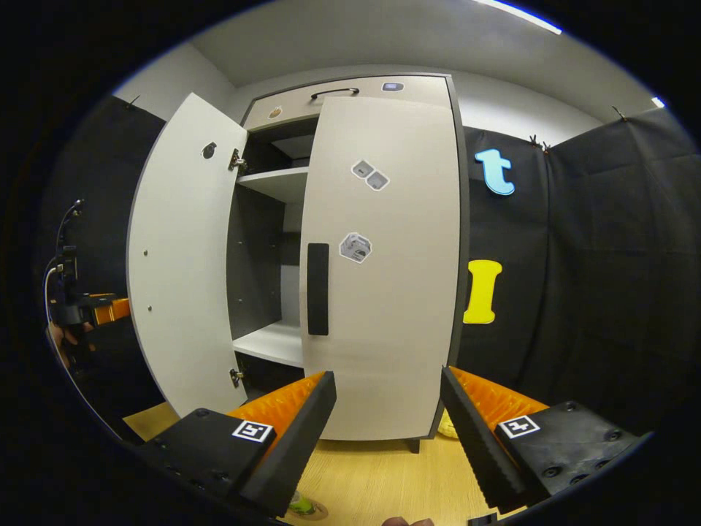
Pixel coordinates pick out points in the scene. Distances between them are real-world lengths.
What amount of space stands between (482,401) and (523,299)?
39.82 inches

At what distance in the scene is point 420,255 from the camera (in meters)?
0.326

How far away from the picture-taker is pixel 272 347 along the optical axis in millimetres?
506

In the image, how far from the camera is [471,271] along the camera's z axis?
863mm

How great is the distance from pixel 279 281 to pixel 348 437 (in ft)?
1.860

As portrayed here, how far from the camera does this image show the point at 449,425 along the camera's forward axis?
17.72 inches

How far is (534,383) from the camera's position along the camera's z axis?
0.693 meters

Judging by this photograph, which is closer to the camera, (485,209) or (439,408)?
(439,408)

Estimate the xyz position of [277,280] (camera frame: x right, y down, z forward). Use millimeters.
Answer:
(-242, 63, 749)

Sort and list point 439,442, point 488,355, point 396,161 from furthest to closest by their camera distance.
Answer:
point 488,355, point 439,442, point 396,161

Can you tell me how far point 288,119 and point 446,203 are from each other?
1.355ft

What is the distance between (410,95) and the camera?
1.222ft

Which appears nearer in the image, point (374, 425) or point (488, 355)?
point (374, 425)

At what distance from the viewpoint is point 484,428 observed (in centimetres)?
6.0

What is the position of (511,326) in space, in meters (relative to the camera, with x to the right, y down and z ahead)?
(0.706, 0.320, 0.825)

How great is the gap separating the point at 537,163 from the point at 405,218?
1098 millimetres

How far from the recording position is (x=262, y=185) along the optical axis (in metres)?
0.530

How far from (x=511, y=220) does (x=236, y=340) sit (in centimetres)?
111.9

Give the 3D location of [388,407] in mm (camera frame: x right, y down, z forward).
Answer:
(58, 288, 336)

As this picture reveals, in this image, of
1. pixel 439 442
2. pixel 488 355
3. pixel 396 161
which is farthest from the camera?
pixel 488 355

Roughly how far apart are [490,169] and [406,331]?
0.961 meters

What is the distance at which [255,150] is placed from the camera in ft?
1.680

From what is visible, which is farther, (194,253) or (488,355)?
(488,355)
